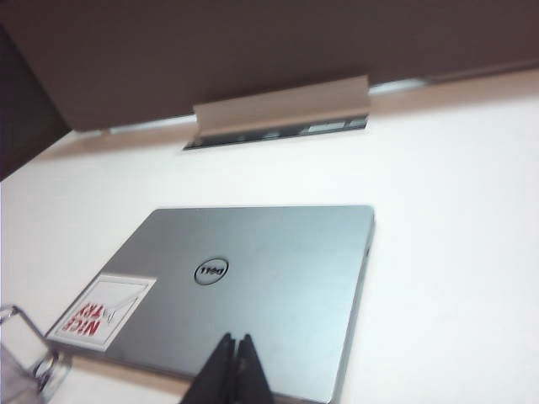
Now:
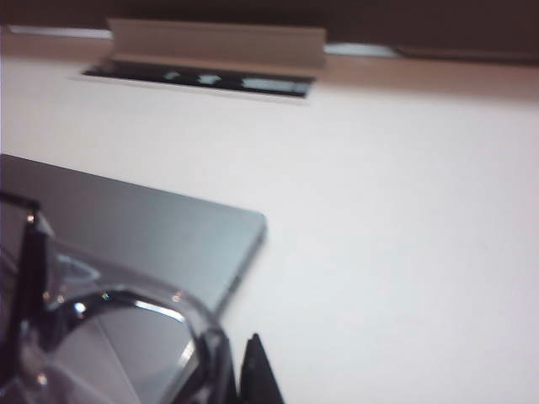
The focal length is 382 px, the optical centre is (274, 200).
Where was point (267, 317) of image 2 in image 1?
[396, 268]
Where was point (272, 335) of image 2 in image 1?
[404, 277]
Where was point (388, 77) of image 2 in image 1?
[426, 99]
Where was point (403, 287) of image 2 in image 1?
[489, 231]
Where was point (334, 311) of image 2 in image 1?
[444, 255]
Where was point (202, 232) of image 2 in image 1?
[330, 225]
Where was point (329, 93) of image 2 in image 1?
[383, 121]
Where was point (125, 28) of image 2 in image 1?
[205, 110]
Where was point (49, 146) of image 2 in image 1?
[184, 201]
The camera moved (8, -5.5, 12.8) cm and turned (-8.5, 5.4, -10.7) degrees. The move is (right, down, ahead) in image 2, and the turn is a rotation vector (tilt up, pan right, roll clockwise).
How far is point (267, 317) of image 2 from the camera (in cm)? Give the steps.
In image 1: (396, 268)
Lens distortion: small
Corrected for the turn = (396, 268) rotated by (8.5, -5.4, 10.7) degrees = (347, 227)
Disparity in y = 227 − 317 = -90 px
Pixels from centre = 227 − 200 = 27 px
Depth = (focal length × move down − pixels from centre × move ahead) ÷ disparity = (382 × (-5.5) − 27 × 12.8) ÷ (-90) = (-2101 − 345.6) ÷ (-90) = -2446.6 ÷ (-90) = 27.2 cm
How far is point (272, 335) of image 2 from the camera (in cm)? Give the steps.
In image 1: (404, 277)
Lens distortion: small
Corrected for the turn = (404, 277) rotated by (8.5, -5.4, 10.7) degrees = (352, 237)
Disparity in y = 237 − 335 = -98 px
Pixels from centre = 237 − 200 = 37 px
Depth = (focal length × move down − pixels from centre × move ahead) ÷ disparity = (382 × (-5.5) − 37 × 12.8) ÷ (-98) = (-2101 − 473.6) ÷ (-98) = -2574.6 ÷ (-98) = 26.3 cm
